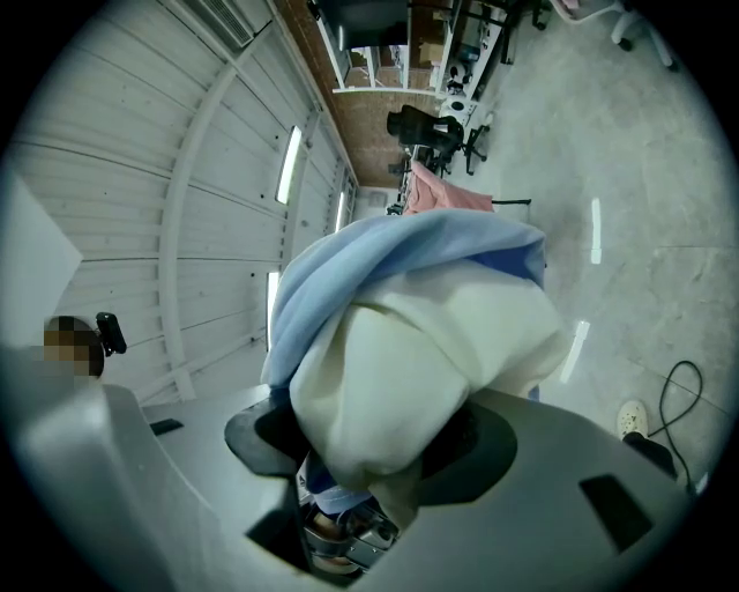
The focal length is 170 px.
The picture puts the point at x=232, y=291 at a depth of 6 ft.
The point at x=260, y=352 is at a depth of 9 ft.
Comparing the point at x=386, y=171 with the point at x=244, y=327, the object at greater depth is the point at x=386, y=171.
Seen from the camera, of the point at x=252, y=256 and the point at x=380, y=133 the further one is the point at x=380, y=133.
Looking through the camera, the point at x=295, y=178 is about 9 ft away.
